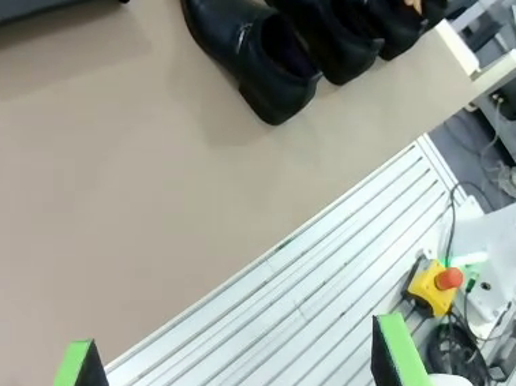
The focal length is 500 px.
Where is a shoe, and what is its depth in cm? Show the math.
Position in the image: (242, 33)
Edges: (217, 61), (276, 12)
Apparent span = √((276 − 217)² + (61 − 12)²) = 77 px
Actual span ≈ 10.2 cm
Depth = focal length × actual span ÷ apparent span = 500 × 10.2 ÷ 77 = 66.2 cm
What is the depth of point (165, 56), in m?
0.635
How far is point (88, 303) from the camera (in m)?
0.488
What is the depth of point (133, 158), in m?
0.566
